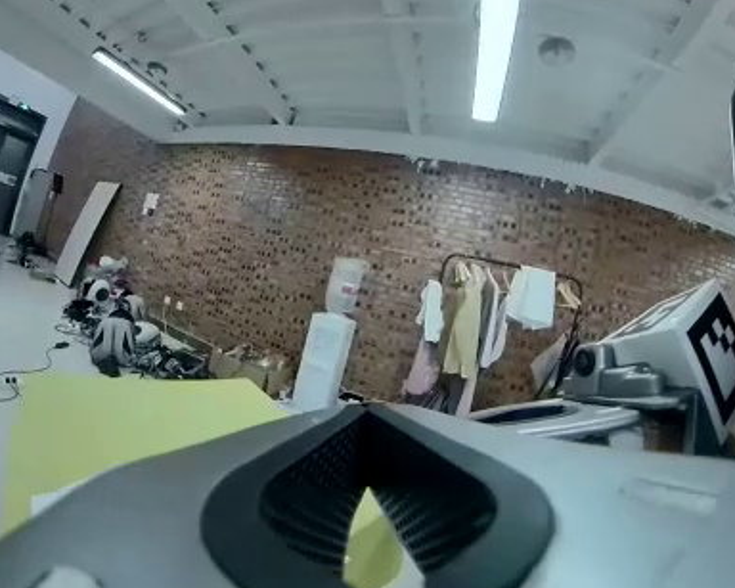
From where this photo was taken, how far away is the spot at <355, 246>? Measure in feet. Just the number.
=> 8.7
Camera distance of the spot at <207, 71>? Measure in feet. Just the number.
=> 7.7
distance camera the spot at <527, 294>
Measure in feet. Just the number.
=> 6.2
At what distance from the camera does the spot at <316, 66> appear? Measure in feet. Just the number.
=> 7.0
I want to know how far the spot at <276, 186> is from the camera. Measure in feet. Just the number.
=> 9.5
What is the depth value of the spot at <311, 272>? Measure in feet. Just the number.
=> 8.9
